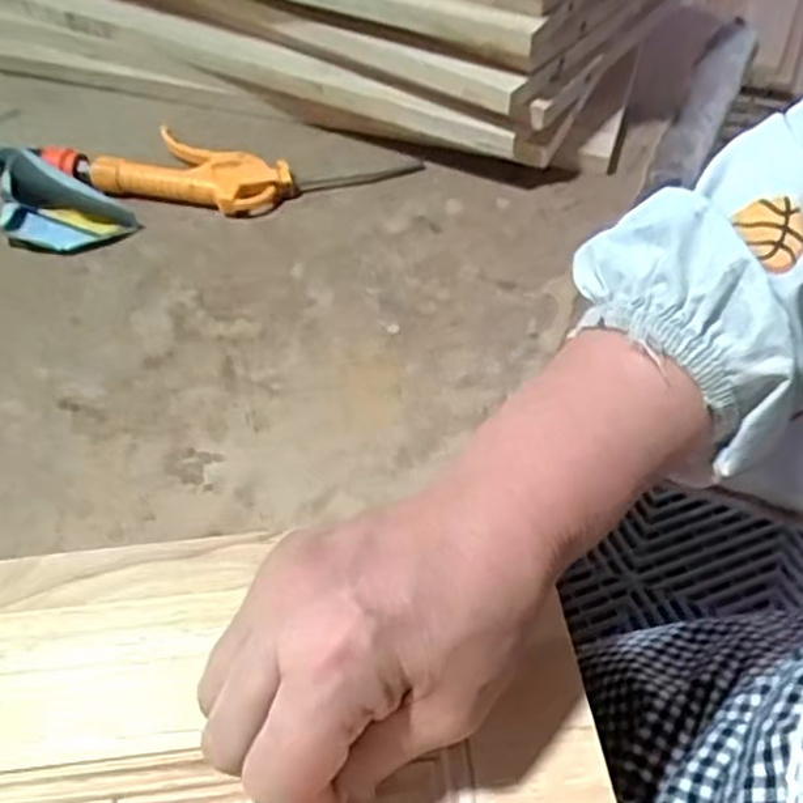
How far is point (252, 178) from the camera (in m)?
0.568
